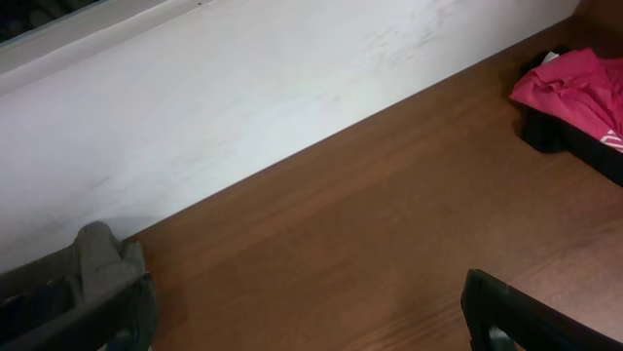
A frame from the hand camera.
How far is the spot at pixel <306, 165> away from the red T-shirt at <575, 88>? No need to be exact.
As the crow flies, the spot at pixel <306, 165> to the red T-shirt at <575, 88> is 54 cm.
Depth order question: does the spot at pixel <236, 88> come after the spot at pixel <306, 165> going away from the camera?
no
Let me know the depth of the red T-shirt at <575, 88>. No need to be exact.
In camera coordinates, the red T-shirt at <575, 88> has a depth of 60 cm.
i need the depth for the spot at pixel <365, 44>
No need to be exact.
Seen from the camera, the spot at pixel <365, 44> lies at a depth of 56 cm.
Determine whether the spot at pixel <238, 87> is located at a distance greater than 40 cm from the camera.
yes
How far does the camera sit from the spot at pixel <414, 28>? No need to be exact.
The estimated depth of the spot at pixel <414, 28> from the camera is 58 cm.
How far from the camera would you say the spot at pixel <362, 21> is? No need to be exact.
The z-distance from the camera to the spot at pixel <362, 21> is 52 cm.
